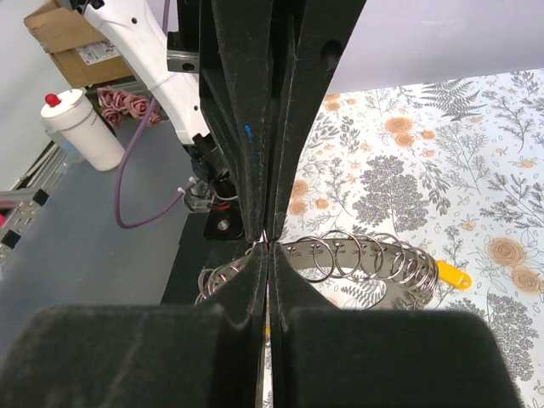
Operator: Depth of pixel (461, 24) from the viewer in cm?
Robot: roughly 61.1 cm
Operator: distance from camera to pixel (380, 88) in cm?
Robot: roughly 67.0 cm
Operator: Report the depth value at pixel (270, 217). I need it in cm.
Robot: roughly 14.1 cm
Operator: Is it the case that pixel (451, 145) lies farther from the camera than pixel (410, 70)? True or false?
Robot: false
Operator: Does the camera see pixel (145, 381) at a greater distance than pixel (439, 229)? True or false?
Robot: false
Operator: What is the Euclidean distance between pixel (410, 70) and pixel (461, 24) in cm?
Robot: roughly 11.4 cm
